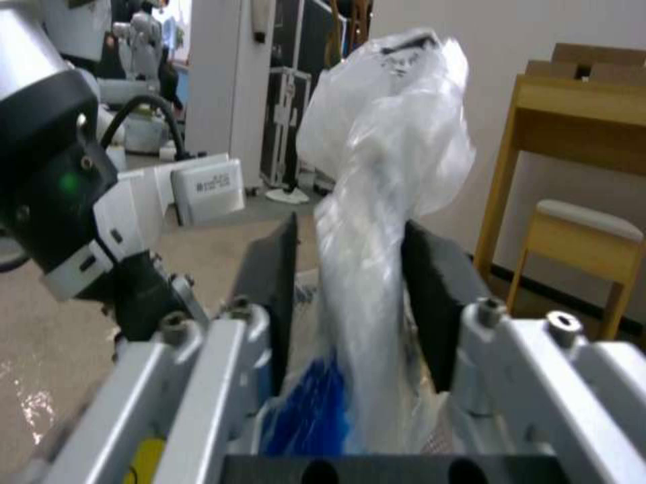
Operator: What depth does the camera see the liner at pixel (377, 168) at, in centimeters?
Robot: 11.4cm
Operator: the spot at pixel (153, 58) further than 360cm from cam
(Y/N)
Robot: N
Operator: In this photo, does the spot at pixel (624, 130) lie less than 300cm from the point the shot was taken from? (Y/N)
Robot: Y
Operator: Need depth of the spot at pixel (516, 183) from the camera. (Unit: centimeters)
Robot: 181.8cm
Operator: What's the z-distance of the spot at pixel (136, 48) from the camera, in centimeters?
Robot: 265.8cm
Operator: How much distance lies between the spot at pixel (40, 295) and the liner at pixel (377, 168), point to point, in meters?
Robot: 1.160m
